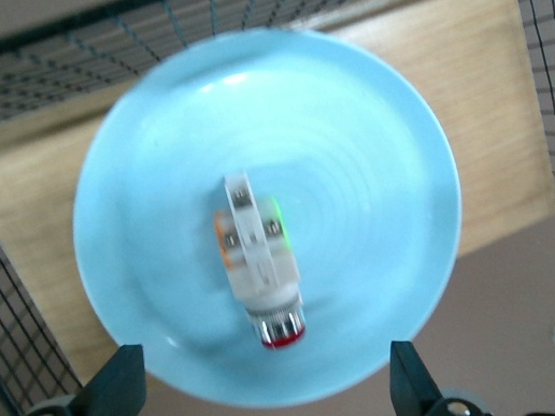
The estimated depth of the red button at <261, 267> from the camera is 19.7 cm.
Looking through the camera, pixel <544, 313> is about 45.9 cm away.
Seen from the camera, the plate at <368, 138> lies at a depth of 21.5 cm.
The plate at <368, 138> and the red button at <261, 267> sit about 8.6 cm from each other.
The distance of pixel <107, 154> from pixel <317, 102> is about 10.2 cm.
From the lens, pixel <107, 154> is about 18.5 cm away.
